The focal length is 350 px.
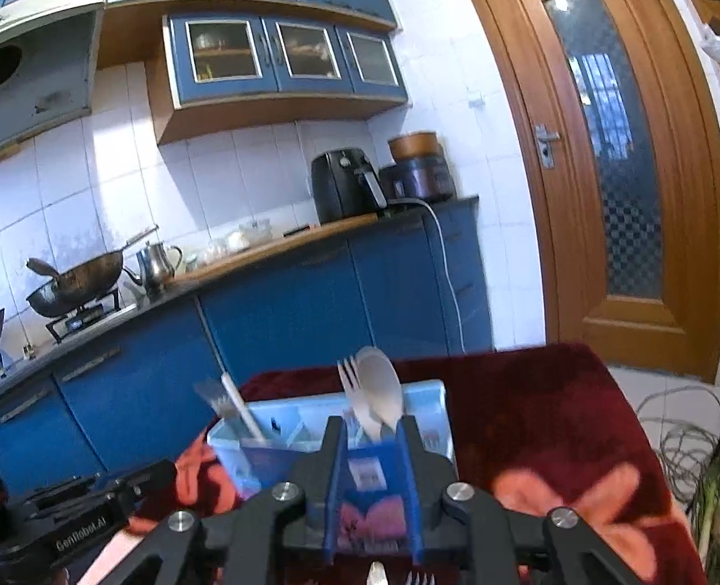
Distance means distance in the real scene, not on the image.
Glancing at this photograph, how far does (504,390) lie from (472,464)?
13.0cm

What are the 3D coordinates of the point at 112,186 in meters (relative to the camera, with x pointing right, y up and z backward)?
(-0.869, 0.406, -0.958)

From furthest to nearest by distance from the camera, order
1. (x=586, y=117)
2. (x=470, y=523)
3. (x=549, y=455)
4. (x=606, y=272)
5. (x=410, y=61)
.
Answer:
(x=410, y=61)
(x=606, y=272)
(x=586, y=117)
(x=549, y=455)
(x=470, y=523)

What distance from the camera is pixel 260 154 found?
4.429ft

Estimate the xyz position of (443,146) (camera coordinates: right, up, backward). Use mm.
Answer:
(384, 698, -1505)

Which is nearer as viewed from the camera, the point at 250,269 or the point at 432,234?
the point at 250,269

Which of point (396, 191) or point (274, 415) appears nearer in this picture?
point (274, 415)

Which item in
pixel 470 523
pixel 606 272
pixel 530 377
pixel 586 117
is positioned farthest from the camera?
pixel 606 272

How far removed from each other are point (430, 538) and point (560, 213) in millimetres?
1464

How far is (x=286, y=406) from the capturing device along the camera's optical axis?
0.929 feet

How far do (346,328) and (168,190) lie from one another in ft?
2.752

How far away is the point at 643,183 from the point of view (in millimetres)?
929

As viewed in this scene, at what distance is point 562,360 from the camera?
0.411 meters

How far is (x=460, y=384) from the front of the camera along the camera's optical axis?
0.432 metres

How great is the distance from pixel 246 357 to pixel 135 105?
3.539 feet

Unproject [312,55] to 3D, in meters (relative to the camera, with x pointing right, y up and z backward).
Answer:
(-0.192, 0.957, -1.139)

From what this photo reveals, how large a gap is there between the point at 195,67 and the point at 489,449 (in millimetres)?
1235

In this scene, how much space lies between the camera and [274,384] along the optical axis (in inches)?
22.42

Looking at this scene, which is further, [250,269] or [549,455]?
[250,269]

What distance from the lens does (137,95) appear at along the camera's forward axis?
0.977 m

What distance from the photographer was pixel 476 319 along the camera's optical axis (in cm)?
153.6

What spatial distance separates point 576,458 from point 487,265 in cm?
140.4

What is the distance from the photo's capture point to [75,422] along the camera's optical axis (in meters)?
0.512
